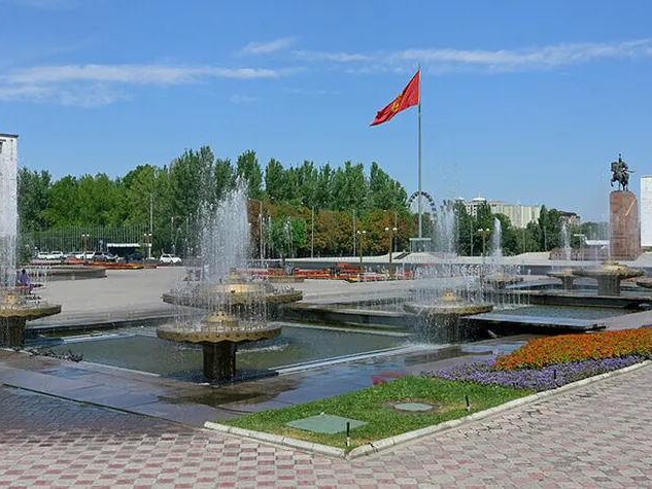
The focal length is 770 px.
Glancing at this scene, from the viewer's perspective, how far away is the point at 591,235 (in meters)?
75.8

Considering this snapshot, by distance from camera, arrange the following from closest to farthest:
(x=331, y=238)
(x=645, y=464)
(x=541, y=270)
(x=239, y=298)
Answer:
(x=645, y=464) < (x=239, y=298) < (x=541, y=270) < (x=331, y=238)

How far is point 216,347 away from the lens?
8208mm

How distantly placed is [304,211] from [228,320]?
2175 inches

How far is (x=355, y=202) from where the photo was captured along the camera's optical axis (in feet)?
225

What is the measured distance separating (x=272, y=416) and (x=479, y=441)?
1.63 m

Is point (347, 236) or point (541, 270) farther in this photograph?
point (347, 236)

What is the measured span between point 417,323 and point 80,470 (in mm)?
8571

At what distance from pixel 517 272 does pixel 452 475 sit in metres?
30.7

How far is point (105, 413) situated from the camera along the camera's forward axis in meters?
6.39

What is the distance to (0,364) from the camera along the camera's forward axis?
8.73 meters

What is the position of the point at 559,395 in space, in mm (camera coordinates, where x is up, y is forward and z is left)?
(-1380, 7020, -2132)

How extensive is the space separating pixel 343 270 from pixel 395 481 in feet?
95.3

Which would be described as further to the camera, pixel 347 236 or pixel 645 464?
pixel 347 236

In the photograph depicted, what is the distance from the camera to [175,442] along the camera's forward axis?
18.0 ft

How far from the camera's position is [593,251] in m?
56.0

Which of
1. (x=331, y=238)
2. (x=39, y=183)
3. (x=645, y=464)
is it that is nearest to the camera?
(x=645, y=464)

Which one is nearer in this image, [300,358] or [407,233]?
[300,358]

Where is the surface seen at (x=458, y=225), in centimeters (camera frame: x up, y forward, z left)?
(151, 6286, -1083)

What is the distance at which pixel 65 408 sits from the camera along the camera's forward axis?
6.59 meters

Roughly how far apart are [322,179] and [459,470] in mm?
63652

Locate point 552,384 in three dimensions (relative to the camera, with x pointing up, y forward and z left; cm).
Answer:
(-131, 721, -212)

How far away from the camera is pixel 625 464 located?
486 centimetres
